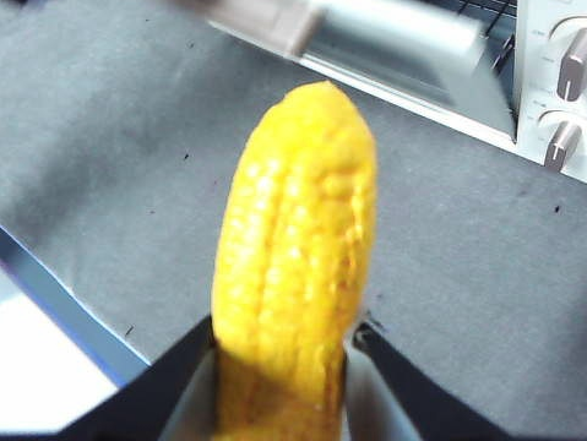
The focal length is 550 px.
Comparing how far the spot at pixel (x=130, y=15) and the yellow corn at (x=292, y=287) are from the camera, the farther is the spot at pixel (x=130, y=15).
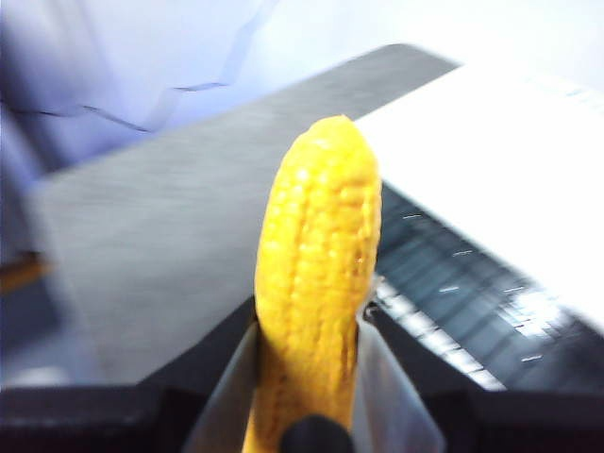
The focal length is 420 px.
Comparing how far the spot at pixel (x=364, y=40) and the corn at (x=316, y=284) are from the camera, the farther is the spot at pixel (x=364, y=40).
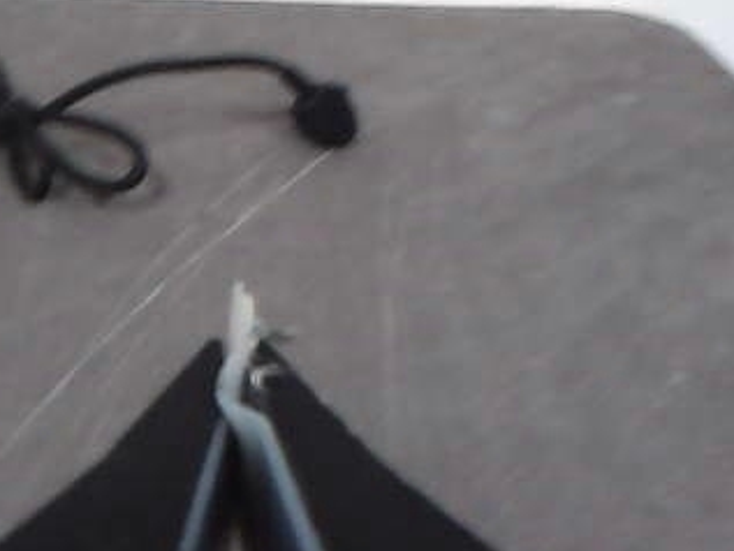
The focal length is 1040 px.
Comparing how far the spot at pixel (x=12, y=103) and the spot at pixel (x=49, y=42) are from the camera, the farther is the spot at pixel (x=49, y=42).
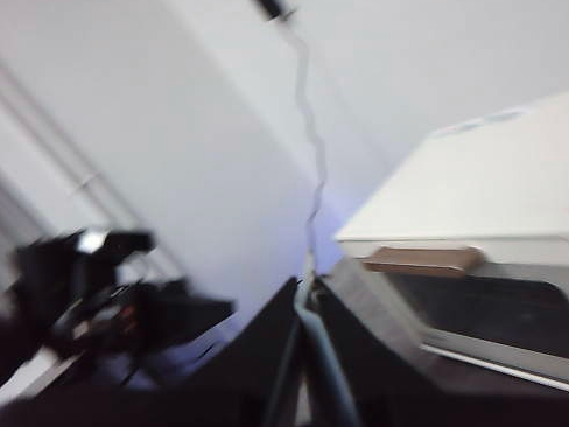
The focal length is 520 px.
Comparing how far the spot at pixel (x=482, y=375) and the oven at (x=532, y=259) are from the camera, the farther is the spot at pixel (x=482, y=375).
